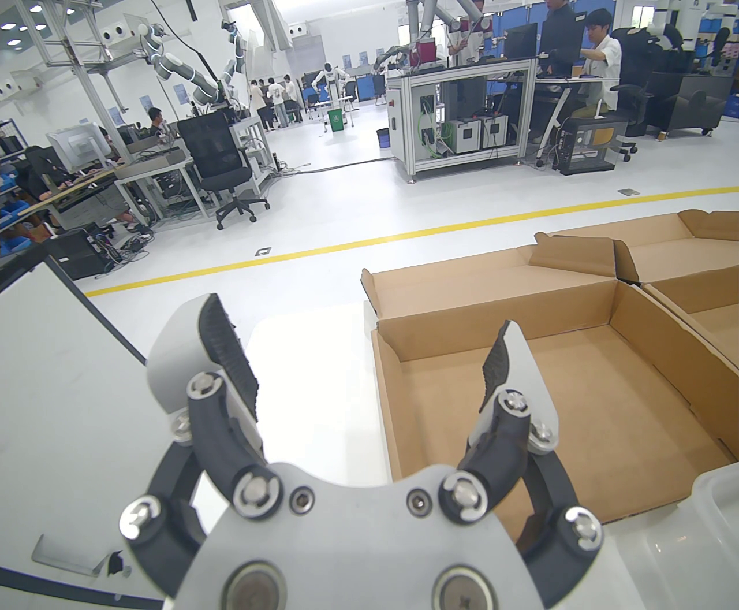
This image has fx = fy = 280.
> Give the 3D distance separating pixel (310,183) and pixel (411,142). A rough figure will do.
approx. 5 ft
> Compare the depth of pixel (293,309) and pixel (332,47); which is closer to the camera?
pixel (293,309)
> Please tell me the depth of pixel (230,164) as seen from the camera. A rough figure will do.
approx. 9 ft
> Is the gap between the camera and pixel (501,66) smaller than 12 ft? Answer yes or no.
yes
